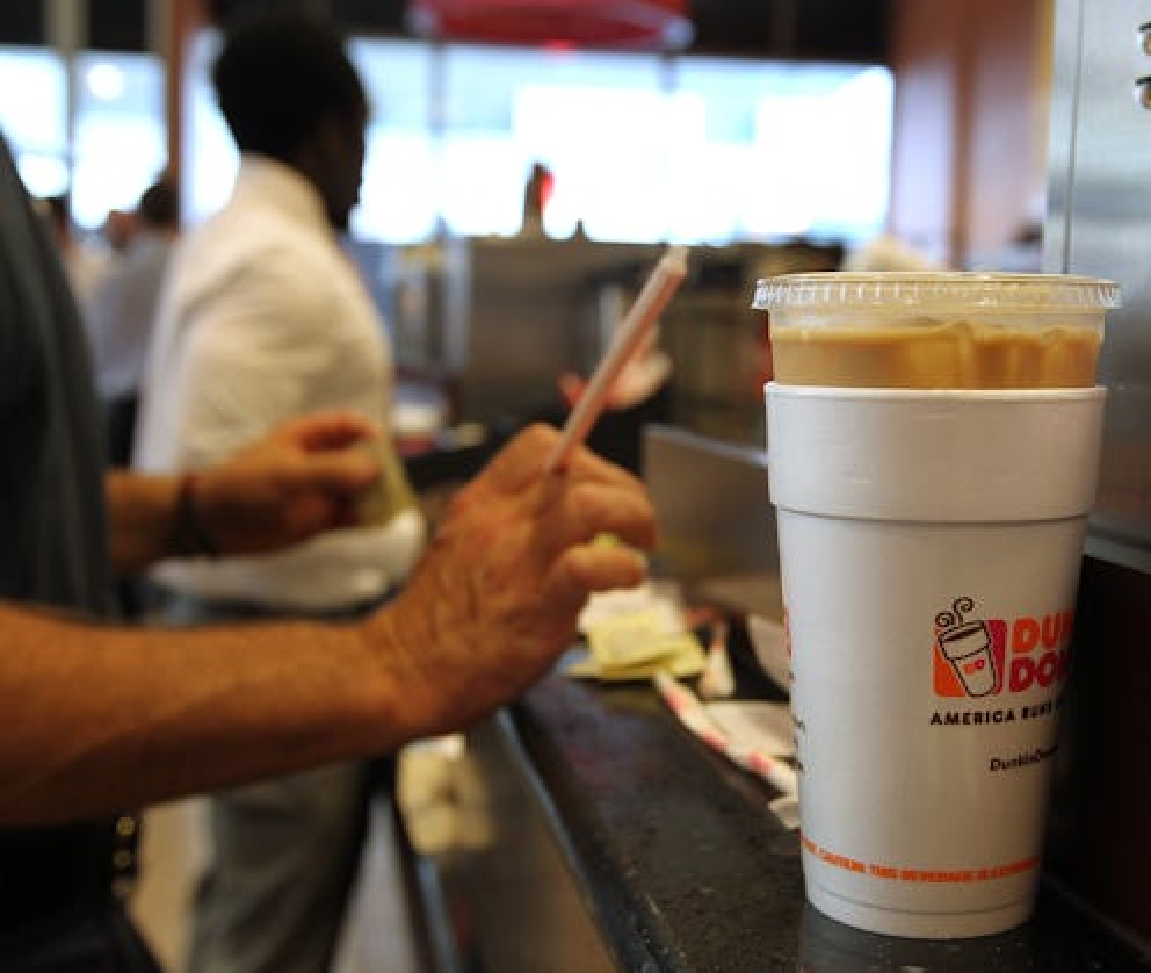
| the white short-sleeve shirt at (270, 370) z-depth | 193 cm |
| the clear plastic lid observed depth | 66 cm |
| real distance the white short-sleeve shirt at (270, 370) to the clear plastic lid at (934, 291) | 133 cm |
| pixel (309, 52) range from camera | 205 cm |
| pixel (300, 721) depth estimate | 92 cm |
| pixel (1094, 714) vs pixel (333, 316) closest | Pixel (1094, 714) |
